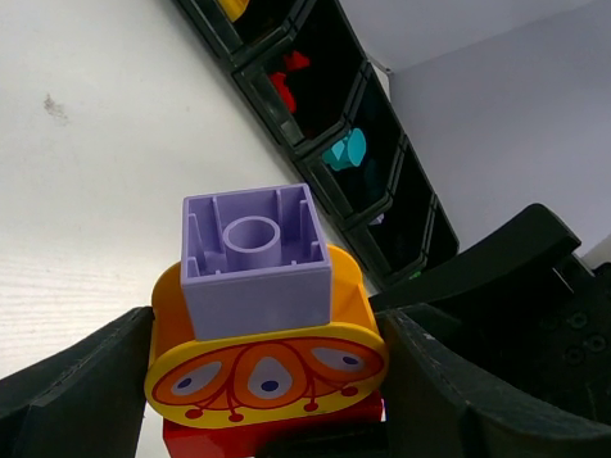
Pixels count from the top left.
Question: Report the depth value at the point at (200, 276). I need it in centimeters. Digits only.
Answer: 10.8

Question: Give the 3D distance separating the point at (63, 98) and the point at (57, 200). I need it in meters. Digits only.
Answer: 0.080

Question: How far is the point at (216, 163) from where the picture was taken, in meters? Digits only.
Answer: 0.502

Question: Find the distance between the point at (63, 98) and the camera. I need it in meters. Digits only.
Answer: 0.374

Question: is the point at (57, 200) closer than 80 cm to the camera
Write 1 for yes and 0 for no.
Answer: 1

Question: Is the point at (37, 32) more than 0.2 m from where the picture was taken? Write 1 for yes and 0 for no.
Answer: 1

